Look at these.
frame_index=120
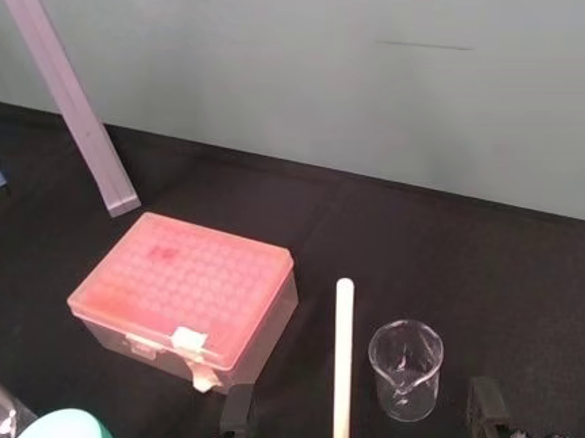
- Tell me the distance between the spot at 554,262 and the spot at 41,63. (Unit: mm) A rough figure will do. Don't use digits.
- three hundred ninety-four millimetres
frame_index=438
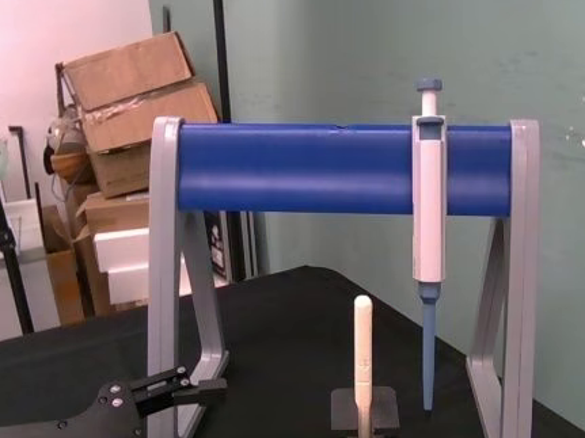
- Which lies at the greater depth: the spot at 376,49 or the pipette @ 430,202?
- the spot at 376,49
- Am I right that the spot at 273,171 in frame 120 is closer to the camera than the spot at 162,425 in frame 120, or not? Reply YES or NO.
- NO
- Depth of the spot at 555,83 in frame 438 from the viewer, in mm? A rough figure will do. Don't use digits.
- seven hundred thirteen millimetres
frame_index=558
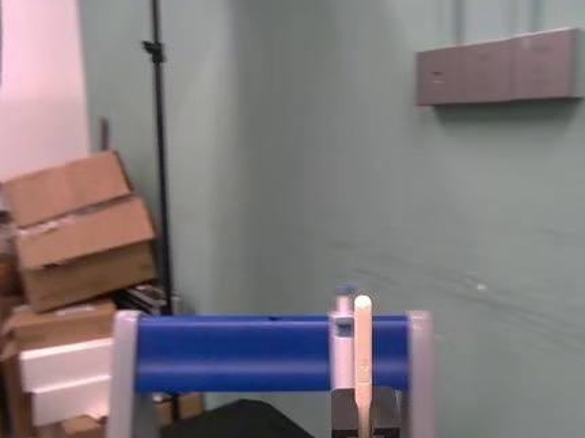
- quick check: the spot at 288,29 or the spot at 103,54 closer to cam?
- the spot at 288,29
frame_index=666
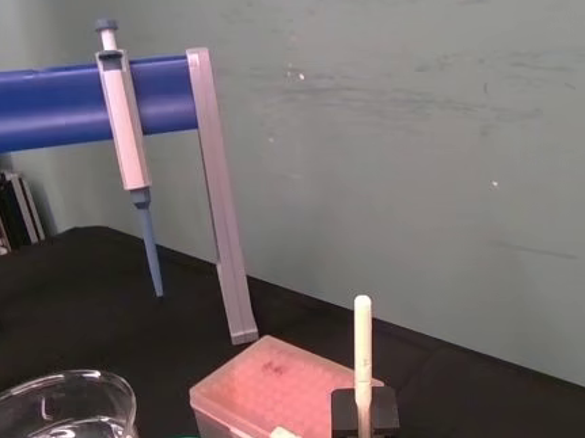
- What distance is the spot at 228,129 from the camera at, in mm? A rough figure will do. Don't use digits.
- one thousand eight millimetres
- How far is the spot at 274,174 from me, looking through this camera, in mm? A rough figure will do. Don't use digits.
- nine hundred sixty-nine millimetres
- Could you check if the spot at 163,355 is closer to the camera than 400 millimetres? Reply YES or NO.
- NO
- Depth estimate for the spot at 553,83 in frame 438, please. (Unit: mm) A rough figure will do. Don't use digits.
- seven hundred seventeen millimetres
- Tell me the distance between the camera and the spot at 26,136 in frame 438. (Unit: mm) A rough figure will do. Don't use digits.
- two thousand three hundred forty-two millimetres
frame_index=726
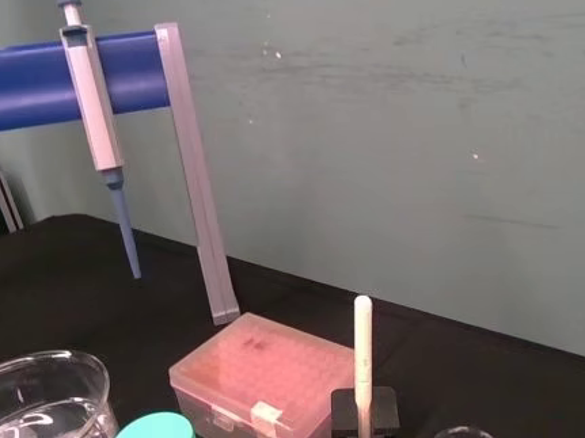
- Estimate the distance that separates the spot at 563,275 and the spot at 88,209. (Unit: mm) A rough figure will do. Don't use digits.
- one thousand one hundred sixty-one millimetres
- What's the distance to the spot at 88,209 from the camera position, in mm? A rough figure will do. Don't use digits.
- one thousand four hundred twenty-seven millimetres
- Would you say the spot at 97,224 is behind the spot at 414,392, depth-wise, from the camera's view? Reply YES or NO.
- YES
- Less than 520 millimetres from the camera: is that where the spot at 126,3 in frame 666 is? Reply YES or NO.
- NO
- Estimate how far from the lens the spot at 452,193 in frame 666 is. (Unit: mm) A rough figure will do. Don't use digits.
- seven hundred forty-seven millimetres
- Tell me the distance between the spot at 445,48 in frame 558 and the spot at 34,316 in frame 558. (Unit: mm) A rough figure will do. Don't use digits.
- one thousand four hundred seventy-one millimetres
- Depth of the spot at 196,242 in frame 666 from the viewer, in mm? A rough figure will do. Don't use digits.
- one thousand two hundred fourteen millimetres
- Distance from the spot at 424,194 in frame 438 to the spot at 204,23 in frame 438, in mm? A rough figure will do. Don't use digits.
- one thousand six hundred eighty-seven millimetres
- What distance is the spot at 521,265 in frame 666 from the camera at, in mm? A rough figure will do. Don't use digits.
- seven hundred sixteen millimetres
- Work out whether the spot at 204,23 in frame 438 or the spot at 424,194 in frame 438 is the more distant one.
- the spot at 204,23 in frame 438
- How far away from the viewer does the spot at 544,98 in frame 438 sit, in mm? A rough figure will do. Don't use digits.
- seven hundred thirty-three millimetres
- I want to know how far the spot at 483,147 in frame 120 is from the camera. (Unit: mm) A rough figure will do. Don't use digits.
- seven hundred thirteen millimetres
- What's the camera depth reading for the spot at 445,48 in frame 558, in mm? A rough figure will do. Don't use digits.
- seven hundred ninety-seven millimetres
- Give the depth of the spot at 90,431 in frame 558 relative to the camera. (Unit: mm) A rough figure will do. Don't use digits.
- one thousand five hundred ninety millimetres
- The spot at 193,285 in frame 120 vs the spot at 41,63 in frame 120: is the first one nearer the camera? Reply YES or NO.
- YES
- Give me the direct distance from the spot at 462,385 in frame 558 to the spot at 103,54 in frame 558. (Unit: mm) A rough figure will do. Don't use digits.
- one thousand nine hundred fifty-nine millimetres
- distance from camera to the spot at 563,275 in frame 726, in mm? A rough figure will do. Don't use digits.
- six hundred eighty-four millimetres
